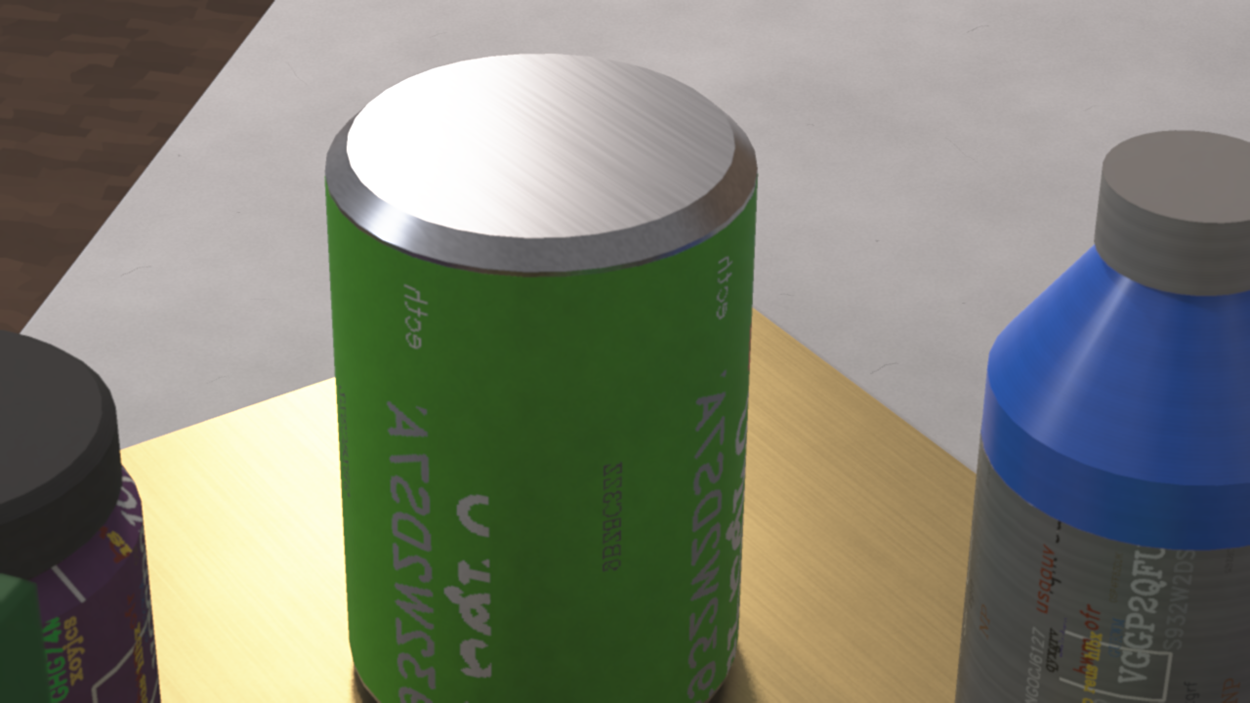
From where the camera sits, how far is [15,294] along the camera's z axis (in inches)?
81.21

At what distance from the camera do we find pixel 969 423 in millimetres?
614

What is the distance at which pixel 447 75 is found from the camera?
0.503 metres

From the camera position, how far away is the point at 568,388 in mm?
467

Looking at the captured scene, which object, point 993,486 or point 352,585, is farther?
point 352,585

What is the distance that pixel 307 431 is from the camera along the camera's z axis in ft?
1.982

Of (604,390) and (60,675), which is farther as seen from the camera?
(604,390)

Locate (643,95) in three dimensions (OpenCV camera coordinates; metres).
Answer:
(0.003, -0.045, 0.498)

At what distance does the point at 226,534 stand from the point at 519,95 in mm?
127

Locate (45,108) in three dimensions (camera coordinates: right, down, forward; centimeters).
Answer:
(-47.2, -19.7, 230.7)

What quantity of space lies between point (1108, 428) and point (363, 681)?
157 millimetres

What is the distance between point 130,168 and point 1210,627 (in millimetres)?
1844

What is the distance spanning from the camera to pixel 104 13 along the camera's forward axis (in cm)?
245.8

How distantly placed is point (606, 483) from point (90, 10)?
206.1cm

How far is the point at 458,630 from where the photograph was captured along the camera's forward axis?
0.497 meters

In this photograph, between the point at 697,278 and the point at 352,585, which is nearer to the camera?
the point at 697,278

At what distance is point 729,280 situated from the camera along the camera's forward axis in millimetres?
477

